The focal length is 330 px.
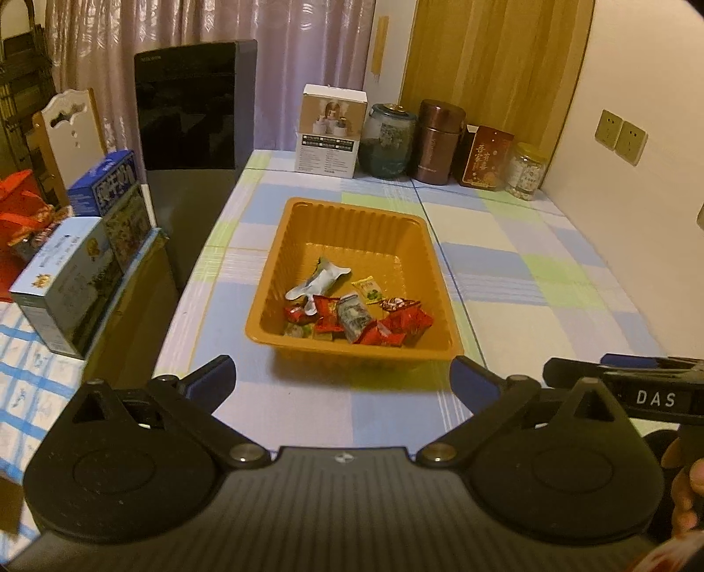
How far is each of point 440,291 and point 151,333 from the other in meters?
0.93

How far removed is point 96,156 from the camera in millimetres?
1049

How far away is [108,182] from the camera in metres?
0.64

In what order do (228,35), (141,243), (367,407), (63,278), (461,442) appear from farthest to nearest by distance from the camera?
(228,35) → (141,243) → (63,278) → (367,407) → (461,442)

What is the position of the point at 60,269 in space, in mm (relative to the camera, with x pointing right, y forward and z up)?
(-570, 481, 17)

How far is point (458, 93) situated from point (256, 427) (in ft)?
2.71

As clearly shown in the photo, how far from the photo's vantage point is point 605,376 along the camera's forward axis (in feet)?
0.45

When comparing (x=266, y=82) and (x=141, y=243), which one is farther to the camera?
(x=266, y=82)

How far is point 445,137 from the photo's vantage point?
68.6cm

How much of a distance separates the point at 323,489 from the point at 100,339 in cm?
81.8

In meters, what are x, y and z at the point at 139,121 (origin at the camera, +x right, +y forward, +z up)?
(-0.595, 0.746, 0.458)

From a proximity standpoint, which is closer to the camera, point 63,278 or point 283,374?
point 283,374

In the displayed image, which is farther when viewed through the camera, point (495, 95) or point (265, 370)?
point (495, 95)

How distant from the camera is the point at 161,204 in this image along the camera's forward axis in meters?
0.94

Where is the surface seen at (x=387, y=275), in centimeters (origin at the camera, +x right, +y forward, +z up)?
(6.6, 48.8, 0.4)

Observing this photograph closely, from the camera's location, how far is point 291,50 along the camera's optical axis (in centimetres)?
128.8

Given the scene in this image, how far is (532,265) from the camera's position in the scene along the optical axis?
563 millimetres

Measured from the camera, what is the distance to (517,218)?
27.65 inches

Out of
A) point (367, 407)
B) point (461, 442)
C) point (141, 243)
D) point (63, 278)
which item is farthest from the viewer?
point (141, 243)

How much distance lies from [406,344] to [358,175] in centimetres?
47.3

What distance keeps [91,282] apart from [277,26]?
4.477 ft

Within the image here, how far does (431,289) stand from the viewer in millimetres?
395

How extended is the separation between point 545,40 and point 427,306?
810mm
